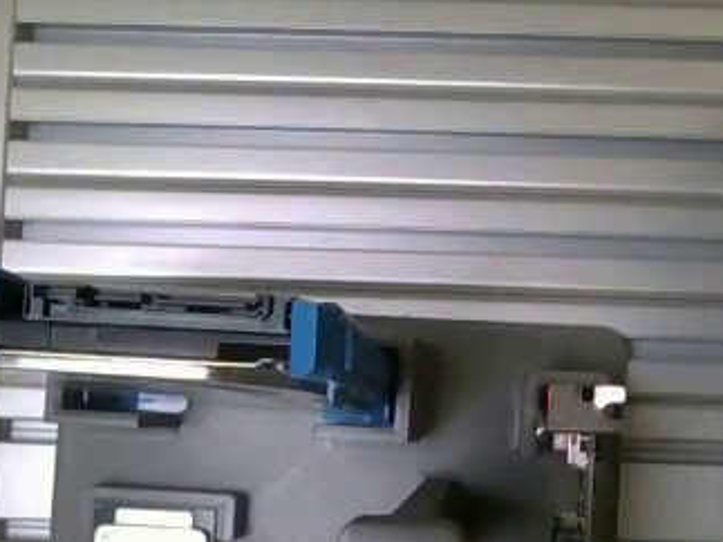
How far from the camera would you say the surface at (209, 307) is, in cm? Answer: The range from the camera to the surface at (209, 307) is 19.8 cm.
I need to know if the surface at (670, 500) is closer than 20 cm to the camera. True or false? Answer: False.
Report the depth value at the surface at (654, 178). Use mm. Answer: The distance between the lens and the surface at (654, 178) is 344 mm.
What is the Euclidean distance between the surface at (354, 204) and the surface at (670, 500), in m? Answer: As the crow flies, the surface at (354, 204) to the surface at (670, 500) is 0.170 m.
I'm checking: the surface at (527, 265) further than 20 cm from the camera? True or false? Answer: True.
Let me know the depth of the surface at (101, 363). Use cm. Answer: Seen from the camera, the surface at (101, 363) lies at a depth of 20.2 cm.
